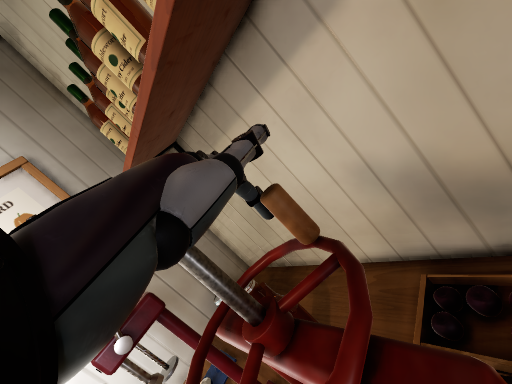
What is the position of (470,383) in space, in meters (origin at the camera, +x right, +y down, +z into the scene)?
(0.082, 0.074, 0.089)

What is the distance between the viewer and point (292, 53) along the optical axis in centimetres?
41.5

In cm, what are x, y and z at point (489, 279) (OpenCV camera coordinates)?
(42.1, 15.8, 41.9)

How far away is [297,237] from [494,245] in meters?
0.510

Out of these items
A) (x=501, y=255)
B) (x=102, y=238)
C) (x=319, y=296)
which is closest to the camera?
(x=102, y=238)

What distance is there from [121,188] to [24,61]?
139.0 cm

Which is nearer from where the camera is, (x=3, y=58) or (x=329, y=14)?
(x=329, y=14)

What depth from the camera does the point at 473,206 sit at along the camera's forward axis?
1.410 feet

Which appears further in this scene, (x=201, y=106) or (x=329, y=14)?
(x=201, y=106)

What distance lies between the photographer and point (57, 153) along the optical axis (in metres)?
0.936

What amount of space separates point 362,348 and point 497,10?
1.303ft

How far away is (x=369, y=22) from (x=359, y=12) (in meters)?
0.020

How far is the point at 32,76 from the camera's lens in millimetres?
967

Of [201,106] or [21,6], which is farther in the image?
[21,6]

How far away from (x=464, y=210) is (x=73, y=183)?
1.238 meters

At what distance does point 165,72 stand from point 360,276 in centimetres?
37.8

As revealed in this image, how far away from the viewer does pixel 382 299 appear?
1.883 feet

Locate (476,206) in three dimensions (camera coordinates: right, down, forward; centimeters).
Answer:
(40.6, 2.7, 42.7)

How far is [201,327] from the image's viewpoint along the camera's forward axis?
3.392 ft

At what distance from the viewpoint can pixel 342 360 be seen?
0.355ft

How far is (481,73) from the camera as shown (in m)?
0.309

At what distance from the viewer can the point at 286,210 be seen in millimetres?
191

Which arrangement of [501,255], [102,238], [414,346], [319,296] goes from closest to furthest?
1. [102,238]
2. [414,346]
3. [501,255]
4. [319,296]
